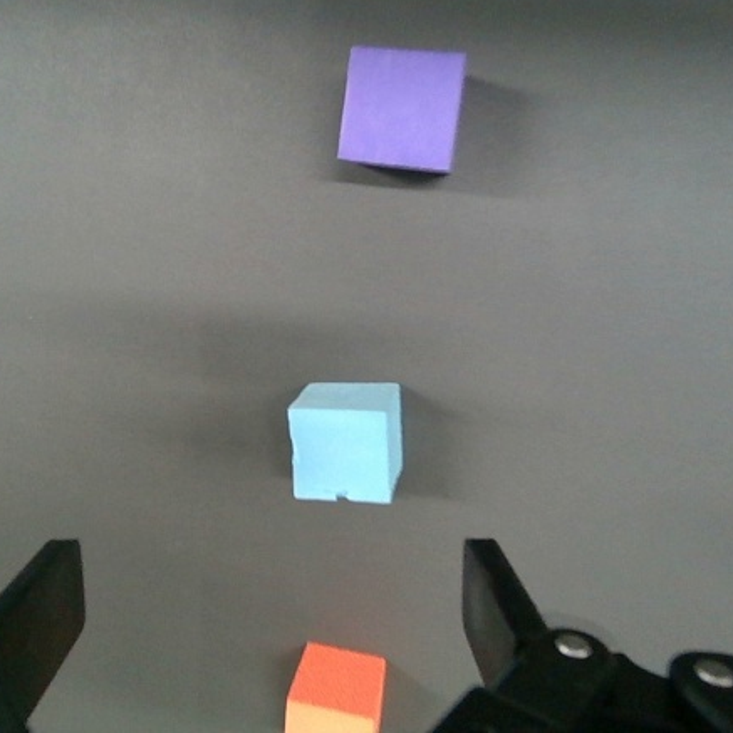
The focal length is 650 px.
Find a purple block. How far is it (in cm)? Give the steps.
Pixel: (401, 109)
Edges: (394, 167), (409, 49)
Apparent size = sqrt((409 - 394)**2 + (167 - 49)**2) = 119 px
True size ~ 6.1 cm
Distance from the camera = focal length * true size / apparent size = 650 * 6.1 / 119 = 33.3 cm
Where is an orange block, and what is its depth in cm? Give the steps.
Pixel: (337, 691)
Edges: (291, 686), (382, 696)
Apparent size = sqrt((382 - 291)**2 + (696 - 686)**2) = 92 px
True size ~ 6.3 cm
Distance from the camera = focal length * true size / apparent size = 650 * 6.3 / 92 = 44.5 cm
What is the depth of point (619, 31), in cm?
36.6
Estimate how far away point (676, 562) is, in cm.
41.5
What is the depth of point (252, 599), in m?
0.496
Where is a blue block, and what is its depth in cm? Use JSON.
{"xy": [344, 443], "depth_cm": 38.3}
